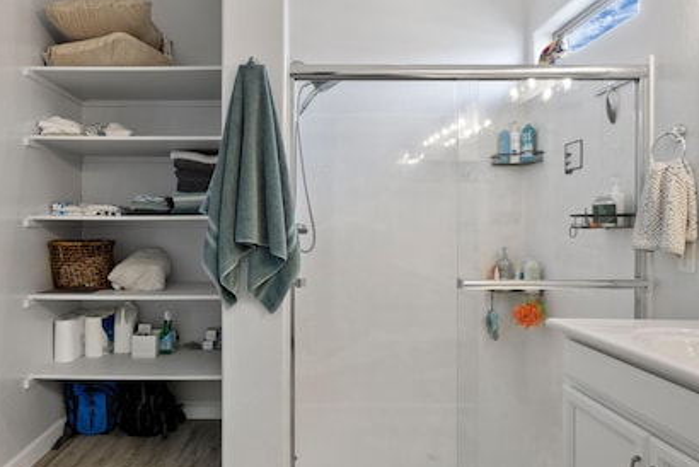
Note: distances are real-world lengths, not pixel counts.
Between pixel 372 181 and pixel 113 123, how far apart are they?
1377 mm

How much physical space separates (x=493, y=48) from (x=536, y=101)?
1199 mm

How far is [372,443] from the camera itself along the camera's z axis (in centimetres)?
221

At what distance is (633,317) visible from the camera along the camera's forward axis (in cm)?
221

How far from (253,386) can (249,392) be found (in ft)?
0.09

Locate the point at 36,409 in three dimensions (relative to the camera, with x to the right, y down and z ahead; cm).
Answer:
(-146, 83, 236)

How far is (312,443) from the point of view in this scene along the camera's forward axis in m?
2.09

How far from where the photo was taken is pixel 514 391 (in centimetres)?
229

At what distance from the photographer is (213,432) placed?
9.17 ft

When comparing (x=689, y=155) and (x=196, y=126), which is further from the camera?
(x=196, y=126)

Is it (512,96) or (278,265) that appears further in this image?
(512,96)

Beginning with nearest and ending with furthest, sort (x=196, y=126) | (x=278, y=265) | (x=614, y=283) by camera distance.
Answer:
(x=278, y=265) → (x=614, y=283) → (x=196, y=126)

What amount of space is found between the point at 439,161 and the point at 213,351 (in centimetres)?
151

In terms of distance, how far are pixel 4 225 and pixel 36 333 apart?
57cm

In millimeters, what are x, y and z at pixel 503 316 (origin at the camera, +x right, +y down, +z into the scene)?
(609, 334, 2249)

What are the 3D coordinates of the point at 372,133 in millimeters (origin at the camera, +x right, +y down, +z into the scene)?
(87, -411, 2261)

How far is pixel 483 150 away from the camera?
87.7 inches

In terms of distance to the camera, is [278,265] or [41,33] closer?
[278,265]

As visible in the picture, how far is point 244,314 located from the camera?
6.20 ft

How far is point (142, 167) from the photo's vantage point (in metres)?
2.87

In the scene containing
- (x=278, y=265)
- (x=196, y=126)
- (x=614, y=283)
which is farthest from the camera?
(x=196, y=126)

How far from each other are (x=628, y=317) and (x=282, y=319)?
4.44 ft

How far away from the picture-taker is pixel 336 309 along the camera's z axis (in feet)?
7.33
